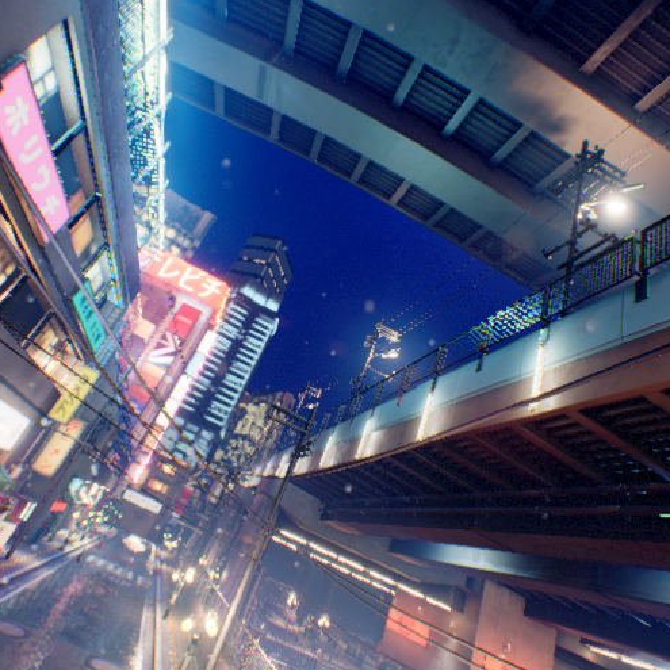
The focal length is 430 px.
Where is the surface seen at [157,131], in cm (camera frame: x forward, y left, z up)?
(1396, 594, 674)

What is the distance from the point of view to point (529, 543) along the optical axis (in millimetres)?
14528

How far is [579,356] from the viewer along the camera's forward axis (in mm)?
9972

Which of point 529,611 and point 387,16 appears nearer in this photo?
point 387,16

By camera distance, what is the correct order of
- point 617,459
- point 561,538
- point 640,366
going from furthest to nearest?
point 561,538, point 617,459, point 640,366

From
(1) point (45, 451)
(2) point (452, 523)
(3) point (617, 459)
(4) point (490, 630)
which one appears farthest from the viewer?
(4) point (490, 630)

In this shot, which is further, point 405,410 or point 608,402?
point 405,410

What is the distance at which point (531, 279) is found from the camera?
28.4 meters

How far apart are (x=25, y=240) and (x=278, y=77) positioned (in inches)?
599

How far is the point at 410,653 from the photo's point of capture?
116 feet

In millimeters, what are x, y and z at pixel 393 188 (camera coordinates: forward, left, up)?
(25953, -3331, 8665)

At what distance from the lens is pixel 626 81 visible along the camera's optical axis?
58.5ft

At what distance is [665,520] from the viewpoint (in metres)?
10.3

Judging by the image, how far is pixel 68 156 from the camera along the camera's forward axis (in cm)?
1101

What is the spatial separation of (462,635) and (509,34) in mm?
36076

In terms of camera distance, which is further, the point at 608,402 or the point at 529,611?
the point at 529,611

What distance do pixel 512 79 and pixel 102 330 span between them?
64.3ft

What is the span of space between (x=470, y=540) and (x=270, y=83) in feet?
73.0

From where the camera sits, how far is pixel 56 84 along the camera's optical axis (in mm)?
9246

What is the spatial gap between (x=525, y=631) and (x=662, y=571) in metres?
22.0

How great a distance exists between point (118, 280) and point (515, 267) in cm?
2297

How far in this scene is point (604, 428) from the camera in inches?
387

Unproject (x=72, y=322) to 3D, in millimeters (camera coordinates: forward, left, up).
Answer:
(14817, 9412, 430)
